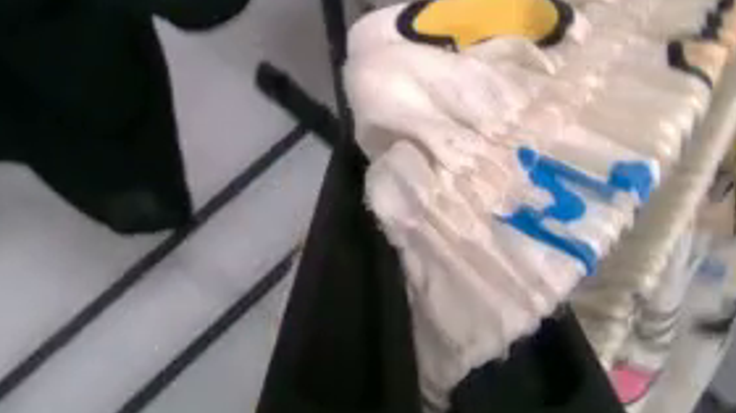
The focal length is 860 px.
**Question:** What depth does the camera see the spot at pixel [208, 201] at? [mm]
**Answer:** 1195 millimetres.

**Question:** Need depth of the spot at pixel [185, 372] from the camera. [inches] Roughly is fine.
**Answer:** 42 inches.

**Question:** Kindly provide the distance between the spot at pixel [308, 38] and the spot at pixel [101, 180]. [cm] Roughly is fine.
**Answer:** 65 centimetres.

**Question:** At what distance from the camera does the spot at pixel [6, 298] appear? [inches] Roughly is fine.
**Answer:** 44 inches.

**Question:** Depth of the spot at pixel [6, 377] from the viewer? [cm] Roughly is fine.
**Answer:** 107 centimetres.

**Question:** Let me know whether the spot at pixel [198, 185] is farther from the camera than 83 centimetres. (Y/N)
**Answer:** Y.

